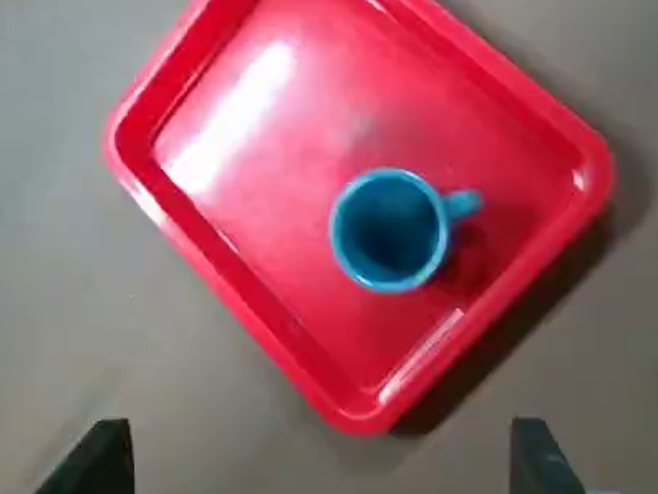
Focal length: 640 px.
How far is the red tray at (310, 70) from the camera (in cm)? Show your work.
Actual span ≈ 26.2 cm
Edge pixels: (214, 287), (465, 25)
Span in the image = √((465 − 214)² + (287 − 25)²) = 363 px
Depth = focal length × actual span ÷ span in the image = 640 × 26.2 ÷ 363 = 46.2 cm
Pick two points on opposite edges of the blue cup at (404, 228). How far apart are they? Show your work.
Actual span ≈ 7.6 cm
Edge pixels: (345, 188), (445, 256)
Span in the image = √((445 − 345)² + (256 − 188)²) = 121 px
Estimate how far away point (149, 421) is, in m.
0.531
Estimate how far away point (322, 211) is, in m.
0.486
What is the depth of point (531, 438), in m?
0.126
